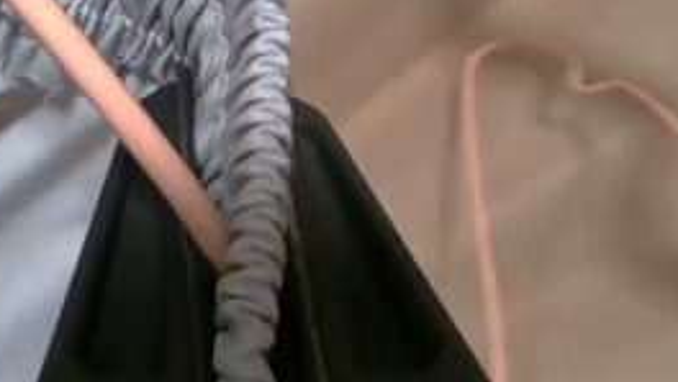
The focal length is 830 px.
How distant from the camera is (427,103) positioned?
60.9 cm

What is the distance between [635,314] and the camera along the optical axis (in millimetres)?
651

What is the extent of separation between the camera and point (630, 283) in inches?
25.31

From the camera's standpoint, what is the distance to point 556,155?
605 mm

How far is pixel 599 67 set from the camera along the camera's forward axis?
0.568 meters

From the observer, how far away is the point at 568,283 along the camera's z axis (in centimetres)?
65.0

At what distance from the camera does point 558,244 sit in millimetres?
638

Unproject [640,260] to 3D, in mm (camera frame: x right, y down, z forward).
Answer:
(203, 47, 634)

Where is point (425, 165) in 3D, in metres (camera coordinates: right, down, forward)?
(0.059, -0.019, 0.632)

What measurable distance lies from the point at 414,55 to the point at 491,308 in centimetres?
20.9

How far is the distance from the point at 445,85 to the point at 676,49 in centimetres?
13.9

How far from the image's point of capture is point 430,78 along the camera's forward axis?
0.599 m

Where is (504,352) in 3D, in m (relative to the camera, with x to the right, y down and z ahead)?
(0.124, 0.125, 0.694)

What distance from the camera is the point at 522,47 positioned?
0.572 m
